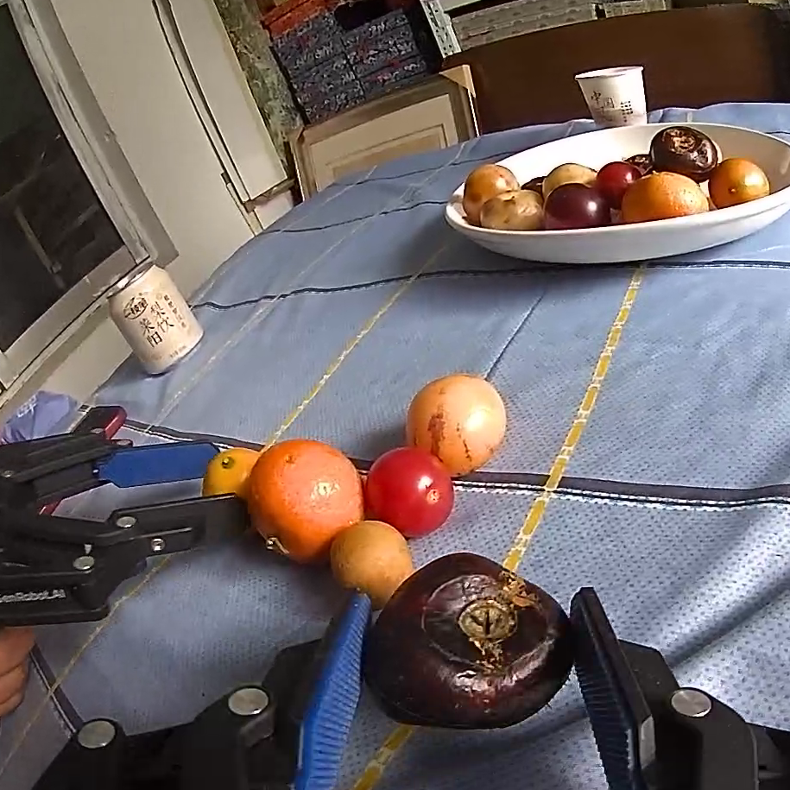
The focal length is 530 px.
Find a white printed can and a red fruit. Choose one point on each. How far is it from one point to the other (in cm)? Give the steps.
White printed can: pixel (149, 312), depth ≈ 37.8 cm
Red fruit: pixel (408, 491), depth ≈ 17.5 cm
Difference across the image ≈ 28.8 cm
Depth difference = 37.8 − 17.5 = 20.3 cm
Total distance = √(difference across the image² + depth difference²) = √(28.8² + 20.3²) = 35.2 cm
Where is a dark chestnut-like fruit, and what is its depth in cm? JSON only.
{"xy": [470, 643], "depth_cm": 10.6}
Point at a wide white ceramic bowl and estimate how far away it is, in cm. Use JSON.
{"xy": [787, 164], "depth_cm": 27.4}
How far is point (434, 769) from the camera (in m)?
0.120
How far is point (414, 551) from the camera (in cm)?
18.4
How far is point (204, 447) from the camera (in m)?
0.230
